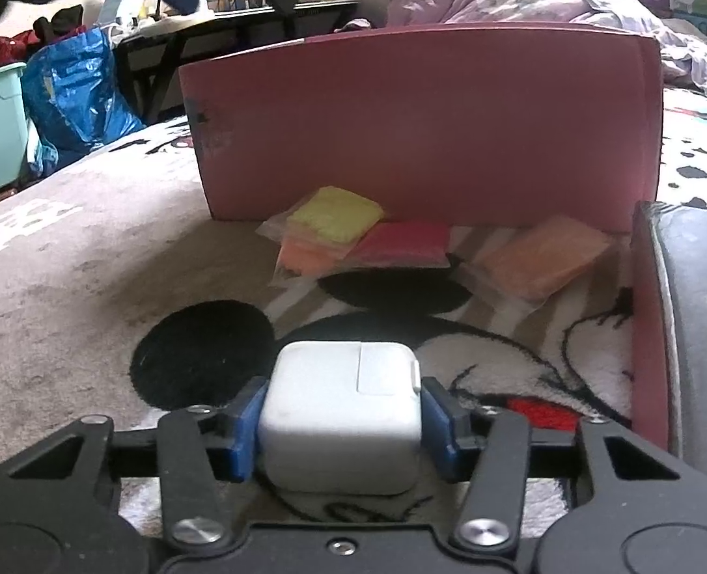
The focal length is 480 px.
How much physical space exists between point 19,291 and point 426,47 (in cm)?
27.4

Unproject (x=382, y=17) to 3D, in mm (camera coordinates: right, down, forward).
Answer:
(116, -1034, 1661)

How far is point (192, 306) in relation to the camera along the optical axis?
0.718ft

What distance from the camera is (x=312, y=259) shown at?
23.3 centimetres

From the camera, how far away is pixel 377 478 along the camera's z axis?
10.8cm

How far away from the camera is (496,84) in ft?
0.702

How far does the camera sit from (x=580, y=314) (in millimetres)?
180

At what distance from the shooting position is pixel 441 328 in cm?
18.5

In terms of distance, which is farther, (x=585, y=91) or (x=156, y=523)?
(x=585, y=91)

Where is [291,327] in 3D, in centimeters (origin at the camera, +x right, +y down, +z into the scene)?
(-2.5, 1.6, 19.7)

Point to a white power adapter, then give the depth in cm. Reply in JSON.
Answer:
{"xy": [340, 421], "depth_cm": 10.6}

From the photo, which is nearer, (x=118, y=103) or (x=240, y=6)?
(x=118, y=103)

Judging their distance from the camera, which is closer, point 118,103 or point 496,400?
point 496,400

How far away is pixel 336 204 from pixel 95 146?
1.144 m

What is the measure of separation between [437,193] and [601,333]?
12.0 cm

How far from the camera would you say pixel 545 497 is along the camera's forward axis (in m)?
0.113

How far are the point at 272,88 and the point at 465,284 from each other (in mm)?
150

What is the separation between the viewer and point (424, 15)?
1.105m
